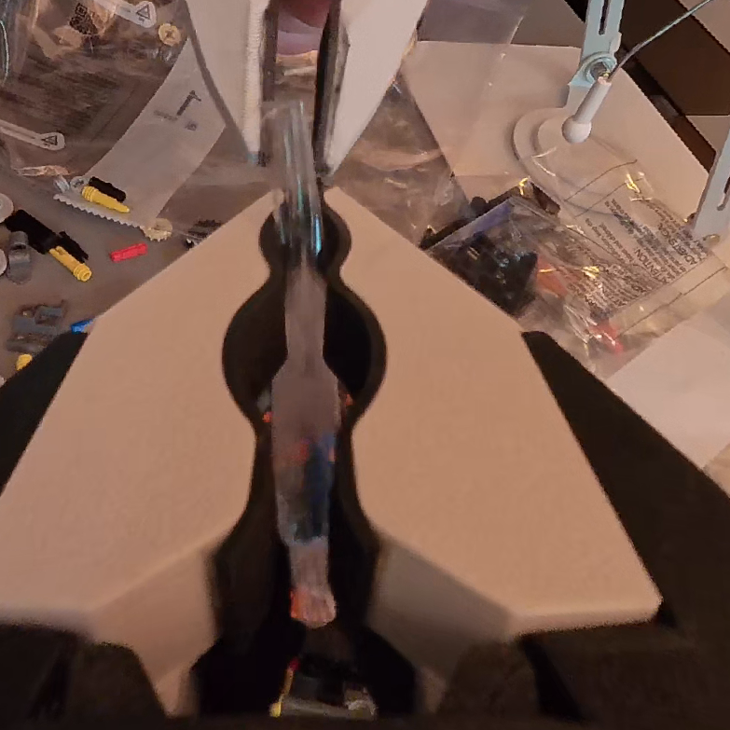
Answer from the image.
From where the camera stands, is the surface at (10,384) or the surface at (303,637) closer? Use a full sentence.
Depth-wise, of the surface at (10,384) and the surface at (303,637), the nearer is the surface at (10,384).
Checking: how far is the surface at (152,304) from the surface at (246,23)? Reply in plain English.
Straight-line distance, the surface at (152,304) to the surface at (246,23): 0.057 metres.
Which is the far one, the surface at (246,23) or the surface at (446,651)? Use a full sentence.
Comparing how far the surface at (246,23) and the surface at (446,651) are from the camera, the farther is the surface at (246,23).
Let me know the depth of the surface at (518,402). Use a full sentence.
The camera is separated from the surface at (518,402) by 0.088 metres.
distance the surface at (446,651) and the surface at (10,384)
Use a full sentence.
The vector from the surface at (446,651) to the surface at (10,384) has a length of 0.055 metres.
